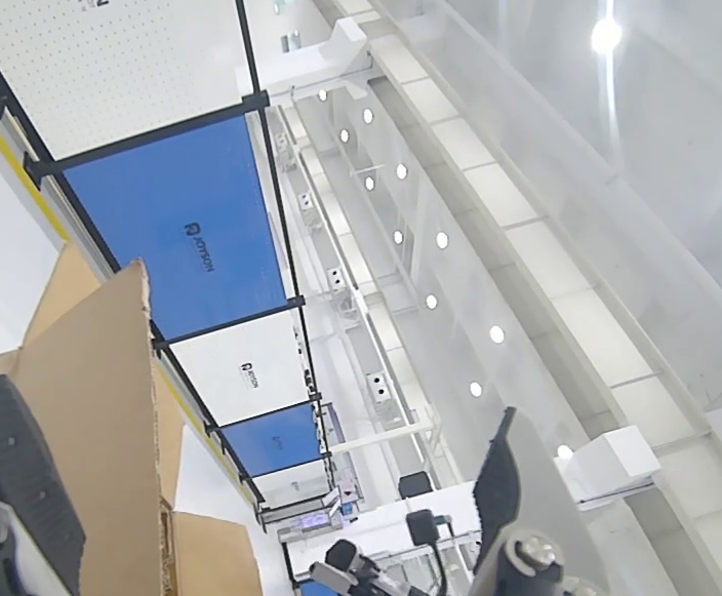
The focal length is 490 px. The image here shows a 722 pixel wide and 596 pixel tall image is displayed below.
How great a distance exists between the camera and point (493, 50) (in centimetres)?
608.6

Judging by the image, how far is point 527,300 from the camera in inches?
235.85

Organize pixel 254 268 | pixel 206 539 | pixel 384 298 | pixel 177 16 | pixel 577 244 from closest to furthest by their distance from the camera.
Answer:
pixel 206 539 → pixel 177 16 → pixel 254 268 → pixel 577 244 → pixel 384 298

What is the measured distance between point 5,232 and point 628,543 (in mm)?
5747

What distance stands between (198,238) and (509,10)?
4.71 meters

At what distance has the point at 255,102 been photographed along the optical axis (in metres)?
2.31

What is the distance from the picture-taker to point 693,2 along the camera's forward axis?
411.1 cm

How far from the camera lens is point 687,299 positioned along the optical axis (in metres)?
4.70

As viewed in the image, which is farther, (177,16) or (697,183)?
(697,183)

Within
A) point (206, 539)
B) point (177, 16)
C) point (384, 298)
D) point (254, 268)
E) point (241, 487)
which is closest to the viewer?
point (206, 539)

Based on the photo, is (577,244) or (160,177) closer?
(160,177)

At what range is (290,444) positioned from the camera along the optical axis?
4.41 m

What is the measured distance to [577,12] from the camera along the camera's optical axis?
5105mm

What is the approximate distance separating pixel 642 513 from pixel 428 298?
3667 millimetres

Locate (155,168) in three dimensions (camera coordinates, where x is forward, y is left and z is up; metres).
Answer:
(2.352, 0.984, 0.635)

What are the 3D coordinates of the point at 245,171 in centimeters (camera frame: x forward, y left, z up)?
(252.8, 57.7, 63.2)

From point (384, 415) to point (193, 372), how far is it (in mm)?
3731

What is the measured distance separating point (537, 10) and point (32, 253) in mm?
5335

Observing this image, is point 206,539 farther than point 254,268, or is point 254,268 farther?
point 254,268

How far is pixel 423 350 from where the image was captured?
23.509 ft

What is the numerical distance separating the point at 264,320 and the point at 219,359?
0.46 metres

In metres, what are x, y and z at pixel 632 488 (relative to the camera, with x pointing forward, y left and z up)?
(4.669, -2.465, -1.740)

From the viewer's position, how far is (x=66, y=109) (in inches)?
80.08
